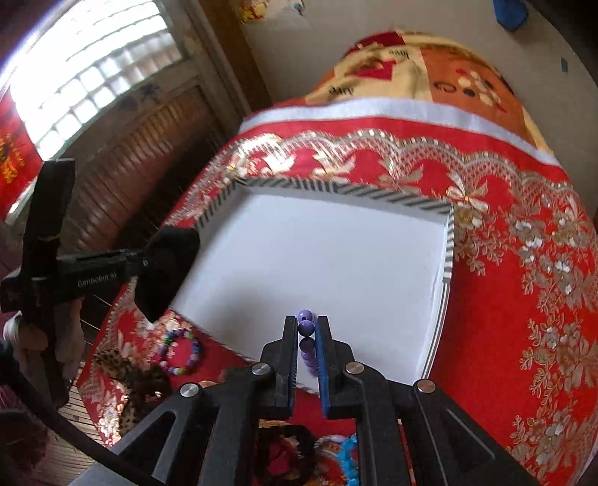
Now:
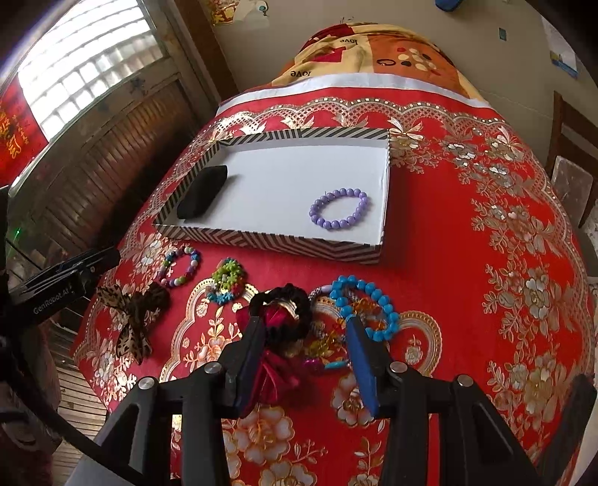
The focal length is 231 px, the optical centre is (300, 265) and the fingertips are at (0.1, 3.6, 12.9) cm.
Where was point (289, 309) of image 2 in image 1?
[294, 444]
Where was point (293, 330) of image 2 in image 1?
[294, 478]
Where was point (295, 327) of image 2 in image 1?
[296, 478]
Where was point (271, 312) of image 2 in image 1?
[273, 450]
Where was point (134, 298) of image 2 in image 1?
[134, 377]
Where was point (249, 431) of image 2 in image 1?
out of view
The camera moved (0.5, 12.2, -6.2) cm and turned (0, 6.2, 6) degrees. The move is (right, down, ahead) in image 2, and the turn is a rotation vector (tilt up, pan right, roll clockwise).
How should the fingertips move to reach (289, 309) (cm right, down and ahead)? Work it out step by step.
In image 1: (294, 444)
Lens distortion: too large to triangulate
Depth ≈ 22.5 cm
Right of the camera = (x - centre x) * depth / focal length = (289 - 300) * 22.5 / 231 = -1.1 cm
Down from the camera = (y - centre y) * depth / focal length = (309 - 265) * 22.5 / 231 = 4.3 cm
From the fingertips = (right, down, depth) - fingertips = (-1.1, 4.3, 22.5) - (0.1, 3.6, 12.9) = (-1.2, 0.7, 9.6) cm
Would closing now pinch that exact spot? no
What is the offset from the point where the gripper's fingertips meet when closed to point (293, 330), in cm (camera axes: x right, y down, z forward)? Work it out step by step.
In image 1: (294, 478)
Lens distortion: too large to triangulate
Depth ≈ 18.5 cm
Right of the camera ≈ -0.6 cm
Down from the camera ≈ 5.4 cm
From the fingertips = (right, down, depth) - fingertips = (-0.6, 5.4, 18.5) - (0.1, 3.6, 12.9) = (-0.7, 1.8, 5.6) cm
Would closing now pinch that exact spot? no
